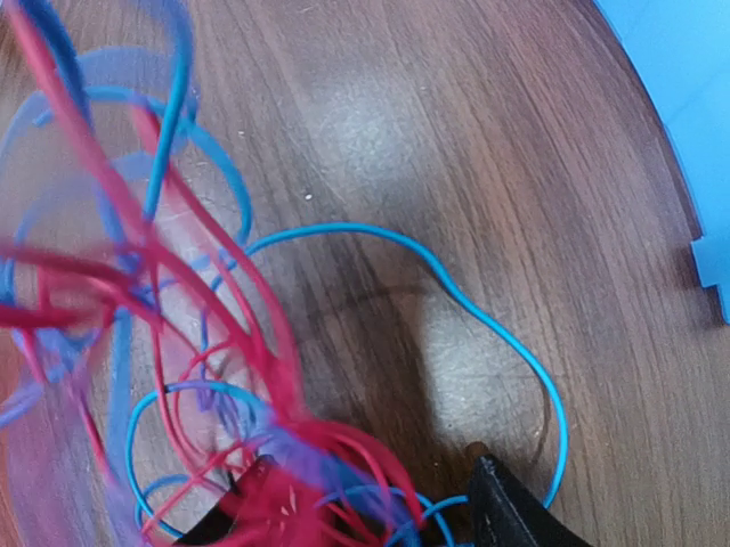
[request] How distant is the spot at (283, 310) from the spot at (110, 401)? Report lengths in inches. Round it. Digits only.
[reply] 3
[request] Work out how far the spot at (245, 506) is from the camera's viewpoint. Report lengths in inches. Round it. Digits only.
[reply] 3
[request] Compute the norm of the vector from the spot at (82, 321) to the spot at (398, 246). Report lengths in inches. Round it. Digits only.
[reply] 5
[request] Estimate the distance between the camera and the spot at (283, 310). Report lengths in inches. Round it. Digits only.
[reply] 4
